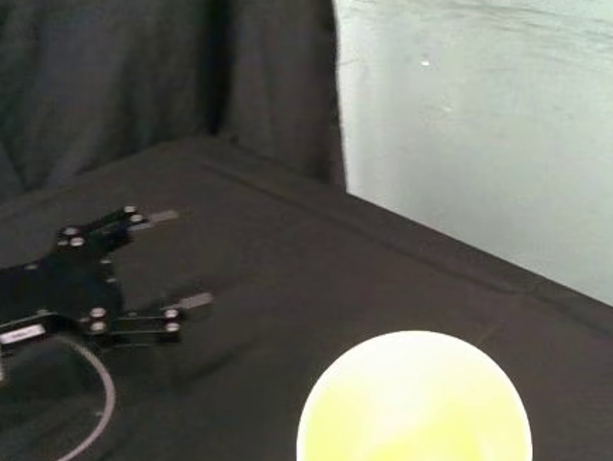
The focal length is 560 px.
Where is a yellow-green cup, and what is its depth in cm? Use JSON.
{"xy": [413, 447], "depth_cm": 18.0}
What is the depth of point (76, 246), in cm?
36.3
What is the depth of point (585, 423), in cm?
39.8
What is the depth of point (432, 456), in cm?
18.1
